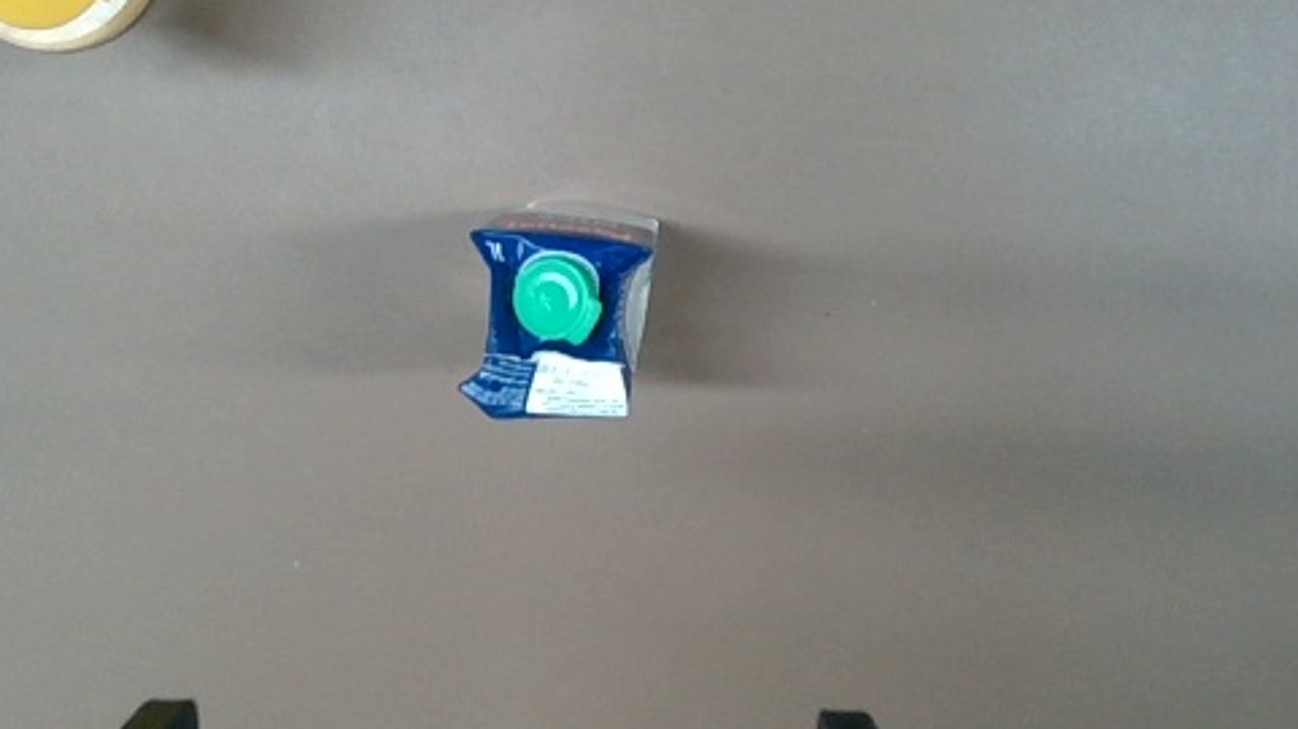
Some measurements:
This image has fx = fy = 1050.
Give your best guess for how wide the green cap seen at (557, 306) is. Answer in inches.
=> 1.2in
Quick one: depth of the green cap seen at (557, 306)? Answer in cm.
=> 39.4cm
